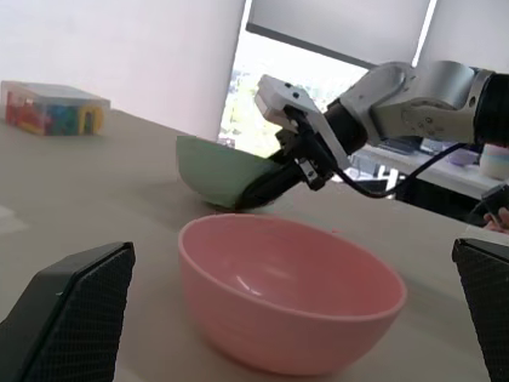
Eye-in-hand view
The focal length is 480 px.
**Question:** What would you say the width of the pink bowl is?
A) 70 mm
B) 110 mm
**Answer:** B

